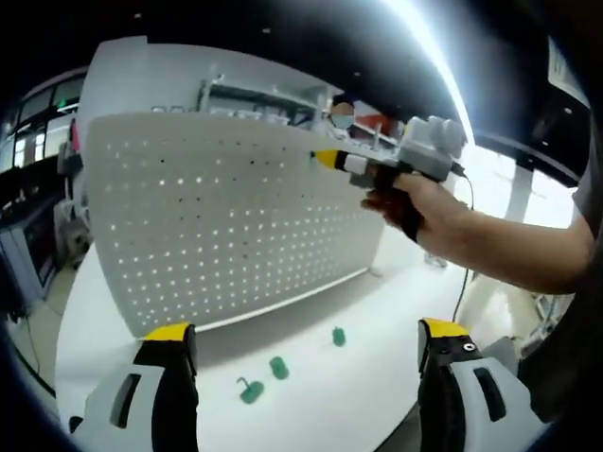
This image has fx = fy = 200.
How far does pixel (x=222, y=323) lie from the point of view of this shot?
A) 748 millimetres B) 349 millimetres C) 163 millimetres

B)

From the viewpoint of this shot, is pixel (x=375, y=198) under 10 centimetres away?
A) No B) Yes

A)

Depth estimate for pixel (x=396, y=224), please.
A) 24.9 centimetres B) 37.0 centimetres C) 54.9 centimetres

A)

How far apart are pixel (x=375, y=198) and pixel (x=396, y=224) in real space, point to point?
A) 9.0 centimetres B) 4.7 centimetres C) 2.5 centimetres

B)

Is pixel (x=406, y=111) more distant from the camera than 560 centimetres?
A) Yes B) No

B)

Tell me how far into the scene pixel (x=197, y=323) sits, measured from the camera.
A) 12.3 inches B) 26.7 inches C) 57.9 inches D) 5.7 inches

A)

